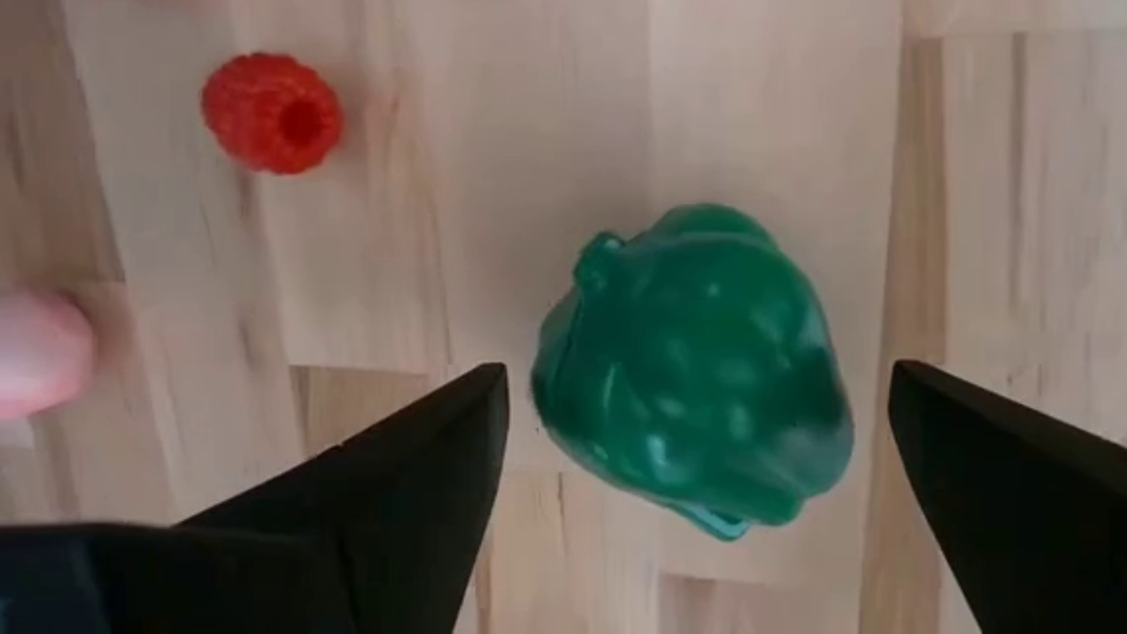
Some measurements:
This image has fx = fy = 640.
Give an estimate of the distance between the raspberry at [274, 113] and the green toy pepper at [694, 387]. Answer in centimeters.
9.3 cm
Would a ruler show the green toy pepper as wider than 10 cm? Yes or no?
No
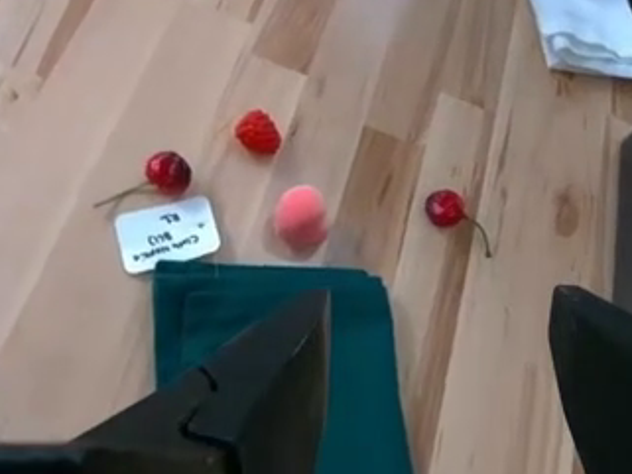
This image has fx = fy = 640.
Give an estimate of the distance between the strawberry at [258, 134] and the dark green cloth at [367, 390]. Answer in centimeters.
15.6 cm
Would a ruler show the pink fruit as wider than 4 cm? Yes or no?
No
